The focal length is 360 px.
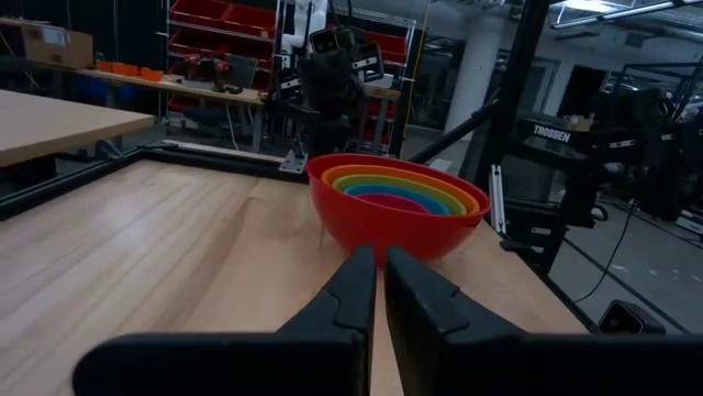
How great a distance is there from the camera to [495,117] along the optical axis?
737 mm

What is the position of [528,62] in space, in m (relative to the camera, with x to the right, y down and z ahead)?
(0.349, -0.278, 0.705)

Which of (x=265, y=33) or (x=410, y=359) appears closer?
(x=410, y=359)

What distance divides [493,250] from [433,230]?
250 millimetres

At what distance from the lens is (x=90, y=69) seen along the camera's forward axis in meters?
2.440

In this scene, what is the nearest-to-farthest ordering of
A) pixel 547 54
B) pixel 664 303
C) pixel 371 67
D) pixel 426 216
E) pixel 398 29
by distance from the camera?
pixel 426 216 → pixel 371 67 → pixel 664 303 → pixel 398 29 → pixel 547 54

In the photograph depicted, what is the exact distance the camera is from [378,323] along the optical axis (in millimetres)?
374

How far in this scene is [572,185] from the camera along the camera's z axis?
79.2cm

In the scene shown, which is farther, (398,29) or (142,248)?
(398,29)

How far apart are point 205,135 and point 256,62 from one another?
3.068 feet

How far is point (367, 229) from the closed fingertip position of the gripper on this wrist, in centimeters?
30.6

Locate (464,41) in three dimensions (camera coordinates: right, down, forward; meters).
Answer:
(1.472, -2.140, 4.735)

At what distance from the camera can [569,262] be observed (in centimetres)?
269.3

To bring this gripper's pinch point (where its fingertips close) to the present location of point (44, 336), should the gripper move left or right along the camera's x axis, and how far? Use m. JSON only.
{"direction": "left", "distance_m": 0.266}

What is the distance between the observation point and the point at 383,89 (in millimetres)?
2867

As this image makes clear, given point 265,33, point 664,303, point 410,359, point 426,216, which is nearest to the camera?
point 410,359

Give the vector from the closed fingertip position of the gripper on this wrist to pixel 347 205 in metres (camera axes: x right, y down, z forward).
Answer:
(-0.018, -0.015, 0.303)

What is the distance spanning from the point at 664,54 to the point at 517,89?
18.363 feet

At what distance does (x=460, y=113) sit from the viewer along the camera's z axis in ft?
16.211

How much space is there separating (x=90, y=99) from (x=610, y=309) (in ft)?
12.377

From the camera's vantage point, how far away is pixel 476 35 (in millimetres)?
4681

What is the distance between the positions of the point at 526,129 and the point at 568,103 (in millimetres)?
4947

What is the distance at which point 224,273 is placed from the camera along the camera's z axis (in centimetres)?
41.5

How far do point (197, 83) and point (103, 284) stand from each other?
2.755 m

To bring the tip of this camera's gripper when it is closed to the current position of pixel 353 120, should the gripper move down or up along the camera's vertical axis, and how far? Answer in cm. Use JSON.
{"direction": "up", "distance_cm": 17.6}

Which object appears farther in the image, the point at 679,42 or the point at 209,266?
the point at 679,42

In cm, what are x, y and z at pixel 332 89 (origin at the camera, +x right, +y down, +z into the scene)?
(-3.6, -18.1, 57.7)
